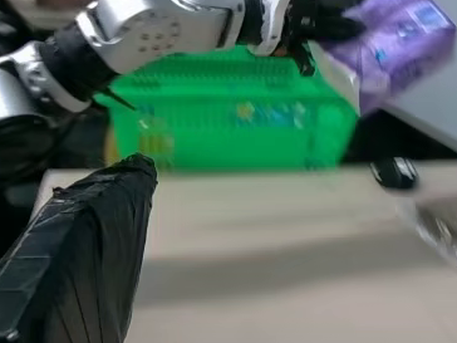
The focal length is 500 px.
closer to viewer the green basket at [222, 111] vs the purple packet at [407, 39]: The purple packet.
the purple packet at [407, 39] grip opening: 11.4 cm.
